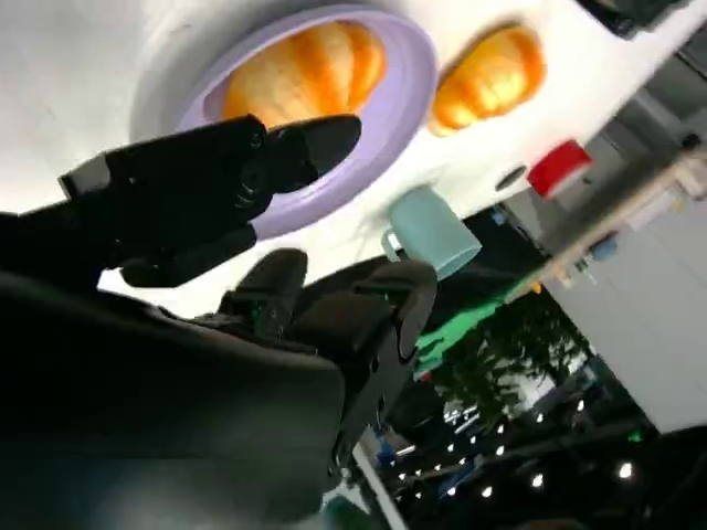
What is the distance between point (x=664, y=200) and the plate located at (x=402, y=99), measured point to point? In inches, please.
73.0 in
What is the distance between point (x=461, y=172) and point (x=551, y=341), measured point to point? In inches, please.
150.5 in
What is the distance between point (x=188, y=78) and point (x=574, y=314), measured point to point? In inches, please.
93.5 in
What is the distance between point (x=287, y=99) and point (x=284, y=203), measured point to point? In inches, please.
5.0 in
I'm trying to tell which is farther from the camera, the plate located at (x=402, y=99) or point (x=287, y=99).
the plate located at (x=402, y=99)
Do you think point (x=574, y=314) or point (x=461, y=172) is closer to the camera?
point (x=461, y=172)
Say the depth of point (x=188, y=78). In inches, please.
8.4 in
